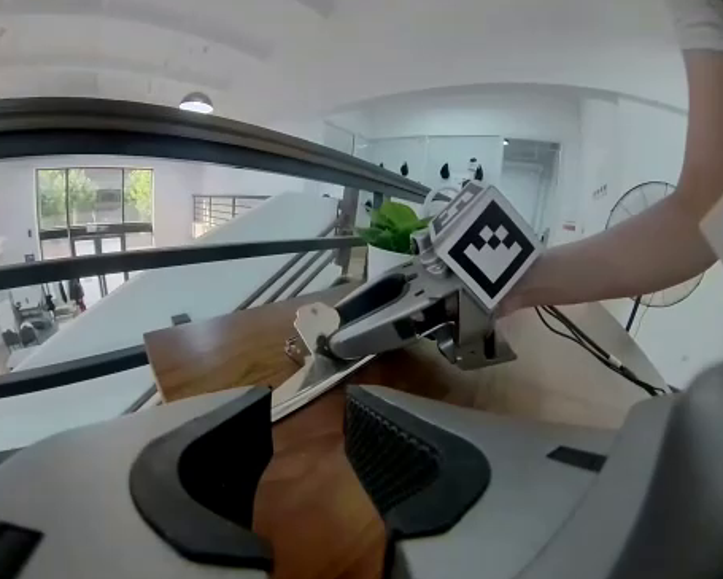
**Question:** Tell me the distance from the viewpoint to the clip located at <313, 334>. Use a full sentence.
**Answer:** Measured from the camera, the clip located at <313, 334> is 23.1 centimeters away.

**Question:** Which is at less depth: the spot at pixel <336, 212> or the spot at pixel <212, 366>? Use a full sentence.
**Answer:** Between the spot at pixel <336, 212> and the spot at pixel <212, 366>, the one more in the foreground is the spot at pixel <212, 366>.

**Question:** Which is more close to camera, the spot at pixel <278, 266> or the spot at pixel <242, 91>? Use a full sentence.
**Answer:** When the spot at pixel <278, 266> and the spot at pixel <242, 91> are compared by distance to the camera, the closer is the spot at pixel <278, 266>.

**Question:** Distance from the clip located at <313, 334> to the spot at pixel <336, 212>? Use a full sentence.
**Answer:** The Euclidean distance from the spot at pixel <336, 212> to the clip located at <313, 334> measures 306.9 centimeters.

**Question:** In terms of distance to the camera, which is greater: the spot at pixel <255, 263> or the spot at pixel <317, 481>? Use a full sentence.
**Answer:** Of the spot at pixel <255, 263> and the spot at pixel <317, 481>, the more remote from the camera is the spot at pixel <255, 263>.

